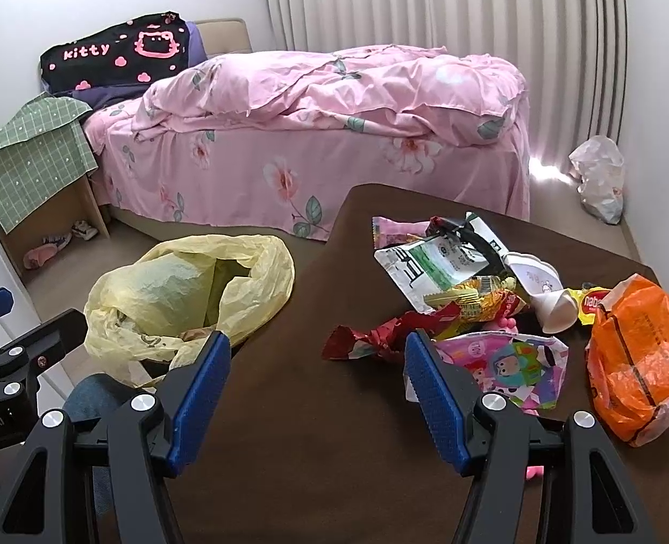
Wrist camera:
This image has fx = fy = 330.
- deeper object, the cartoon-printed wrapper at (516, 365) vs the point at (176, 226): point at (176, 226)
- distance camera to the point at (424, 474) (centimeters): 20
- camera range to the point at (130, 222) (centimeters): 142
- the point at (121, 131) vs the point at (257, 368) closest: point at (257, 368)
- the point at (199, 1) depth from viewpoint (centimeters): 169
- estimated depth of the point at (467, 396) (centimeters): 8
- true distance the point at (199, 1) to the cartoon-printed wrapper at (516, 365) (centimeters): 275
